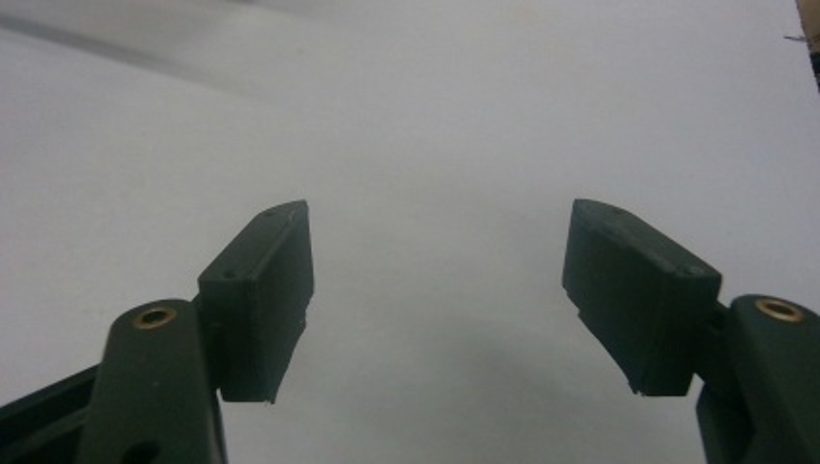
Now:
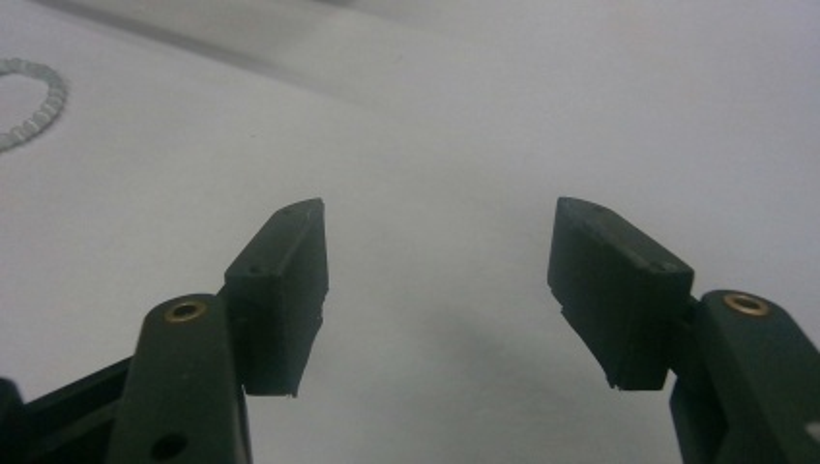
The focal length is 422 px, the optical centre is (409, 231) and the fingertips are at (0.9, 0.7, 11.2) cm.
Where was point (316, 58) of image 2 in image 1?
[218, 55]
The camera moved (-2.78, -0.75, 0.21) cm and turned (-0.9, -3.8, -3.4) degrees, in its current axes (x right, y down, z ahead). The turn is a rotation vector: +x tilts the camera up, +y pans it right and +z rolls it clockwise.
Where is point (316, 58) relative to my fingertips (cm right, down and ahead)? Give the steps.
Same point in image 1: (218, 55)
Lens distortion: small
Without the rotation = (218, 55) rotated by (0.9, 3.8, 3.4) degrees = (260, 42)
Disparity in x = 260 − 316 = -56 px
Pixels from centre = 260 − 409 = -149 px
Depth = (focal length × move right − pixels from centre × move ahead) ÷ disparity = (422 × (-2.78) − (-149) × 0.21) ÷ (-56) = (-1173.16 − (-31.29)) ÷ (-56) = -1141.87 ÷ (-56) = 20.4 cm
Right of the camera = (x − centre x) × depth ÷ focal length = (316 − 409) × 20.4 ÷ 422 = -4.5 cm
Down from the camera = (y − centre y) × depth ÷ focal length = (58 − 231) × 20.4 ÷ 422 = -8.4 cm
Offset = (right, down, depth) − fingertips = (-4.5, -8.4, 20.4) − (0.9, 0.7, 11.2) = (-5.4, -9.1, 9.2) cm
Between the fingers? no
